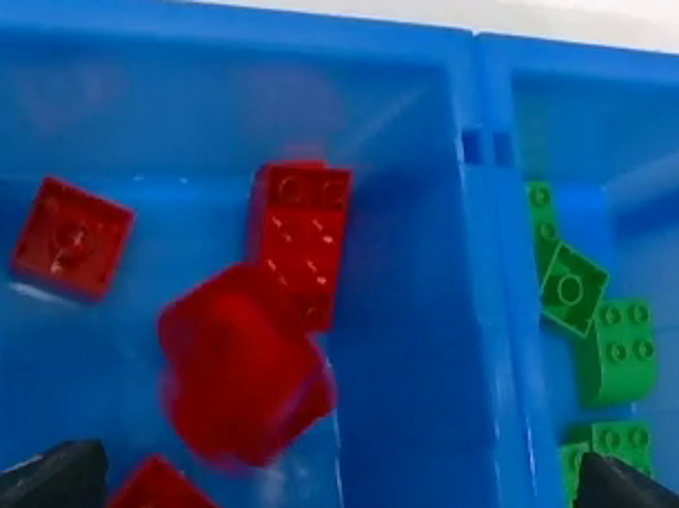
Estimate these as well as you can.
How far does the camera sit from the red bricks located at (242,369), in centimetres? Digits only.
27.0

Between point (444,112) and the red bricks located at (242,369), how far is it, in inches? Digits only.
3.9

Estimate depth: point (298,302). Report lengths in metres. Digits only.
0.323

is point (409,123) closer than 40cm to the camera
yes

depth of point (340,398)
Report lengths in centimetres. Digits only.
33.3

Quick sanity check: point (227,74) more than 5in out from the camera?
yes

